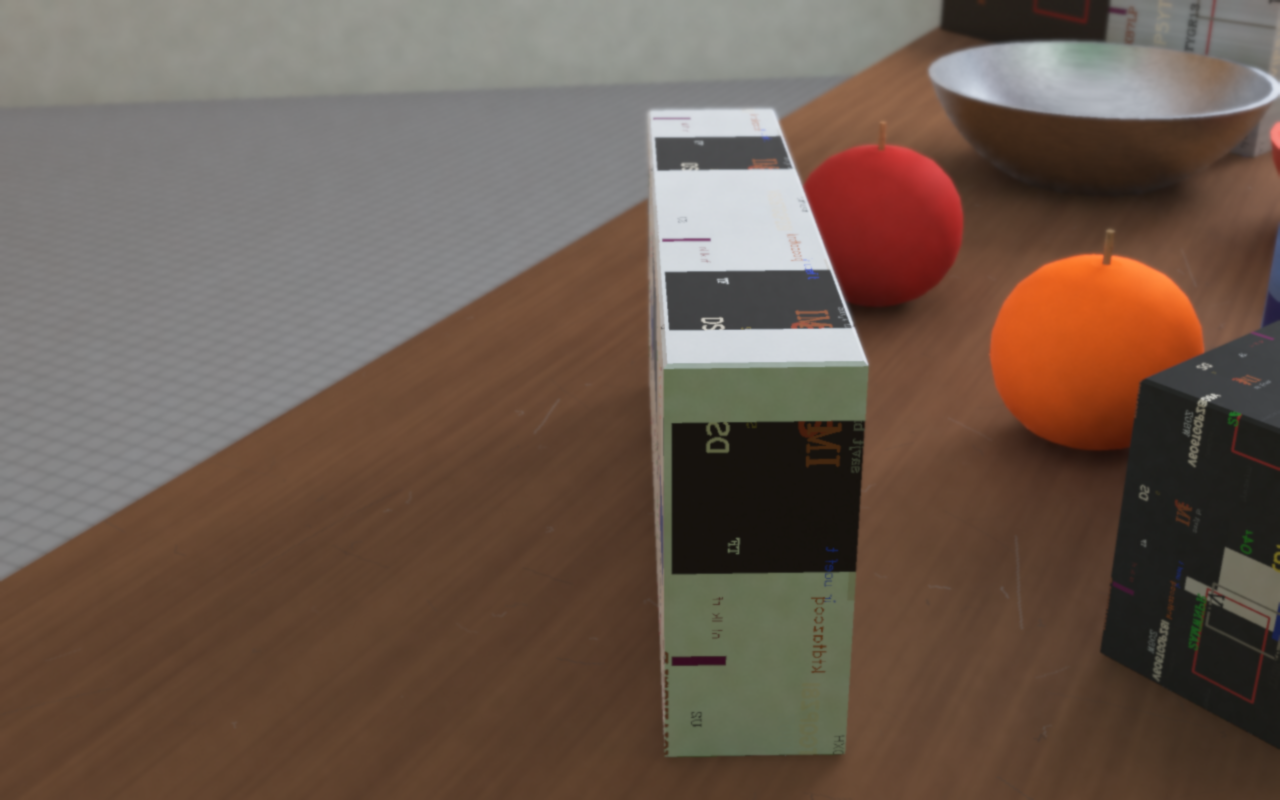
**Judging from the image, how far is the box @ 749,444 from the surface at 705,569 in centimeters?**
~3.0 centimeters

**Depth-wise, which is further back, the bowl @ 1100,90 or the box @ 749,444?**
The bowl

**Is the surface at 257,112 less than 400 centimeters out from the lens?**
Yep

**camera to the surface at 705,569 longer than camera to the surface at 102,606?**
Nope

**Can you see whether the surface at 816,499 or the surface at 659,213 is farther from the camera?**
The surface at 659,213

**Need depth of the surface at 737,451 from the camera. (Unit: centimeters)**
~29.1 centimeters

